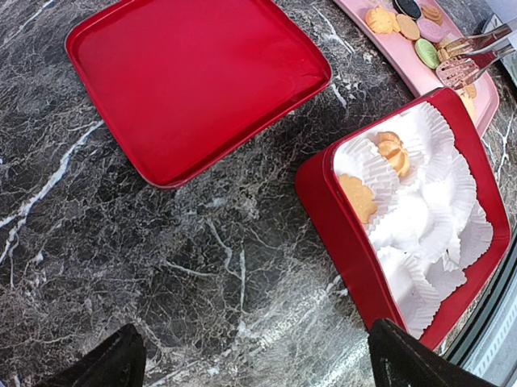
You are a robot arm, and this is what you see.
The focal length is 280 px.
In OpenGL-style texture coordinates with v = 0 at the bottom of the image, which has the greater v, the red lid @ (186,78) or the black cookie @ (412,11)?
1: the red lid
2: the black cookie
2: the black cookie
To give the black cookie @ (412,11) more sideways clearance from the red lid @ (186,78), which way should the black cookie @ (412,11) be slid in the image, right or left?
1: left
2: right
2: right
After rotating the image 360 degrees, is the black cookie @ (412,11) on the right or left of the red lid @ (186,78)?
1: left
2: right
2: right
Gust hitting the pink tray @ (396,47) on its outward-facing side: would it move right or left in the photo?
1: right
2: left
2: left
